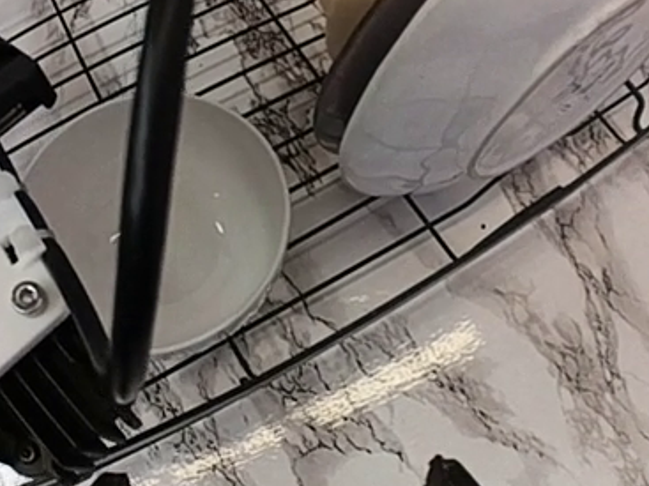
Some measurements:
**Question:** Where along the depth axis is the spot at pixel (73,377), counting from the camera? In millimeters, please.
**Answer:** 109 mm from the camera.

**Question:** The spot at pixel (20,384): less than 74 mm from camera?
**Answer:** no

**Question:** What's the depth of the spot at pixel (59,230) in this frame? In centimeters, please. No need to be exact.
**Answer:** Looks like 27 cm.

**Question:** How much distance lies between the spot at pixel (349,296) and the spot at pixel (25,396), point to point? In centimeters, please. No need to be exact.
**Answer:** 23 cm

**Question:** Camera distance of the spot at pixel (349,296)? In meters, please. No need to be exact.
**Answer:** Maybe 0.32 m.

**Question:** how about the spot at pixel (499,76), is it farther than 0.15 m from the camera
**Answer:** yes

